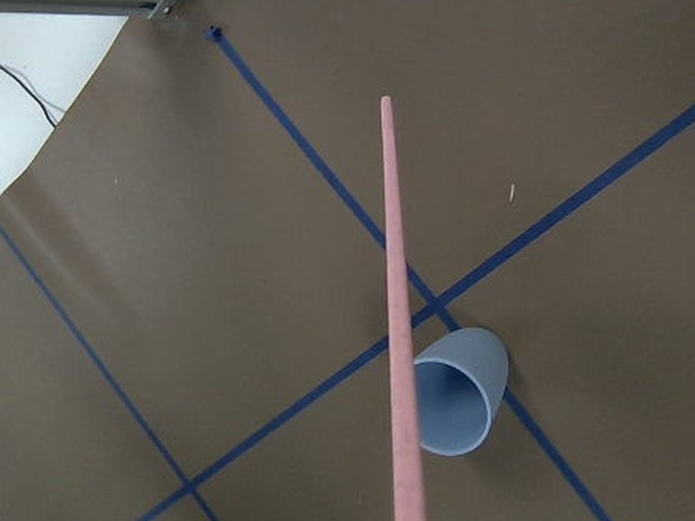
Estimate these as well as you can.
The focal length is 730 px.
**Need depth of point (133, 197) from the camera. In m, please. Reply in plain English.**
Relative to the camera, point (133, 197) sits at a depth of 0.769 m.

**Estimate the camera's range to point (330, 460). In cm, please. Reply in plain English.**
The estimated depth of point (330, 460) from the camera is 74.4 cm.

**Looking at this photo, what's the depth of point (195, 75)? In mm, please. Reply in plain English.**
From the viewpoint of this photo, point (195, 75) is 692 mm away.

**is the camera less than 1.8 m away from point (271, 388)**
yes

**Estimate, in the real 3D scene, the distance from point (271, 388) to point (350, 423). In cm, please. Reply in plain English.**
The Euclidean distance from point (271, 388) to point (350, 423) measures 9.2 cm.

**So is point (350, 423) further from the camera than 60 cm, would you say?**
yes

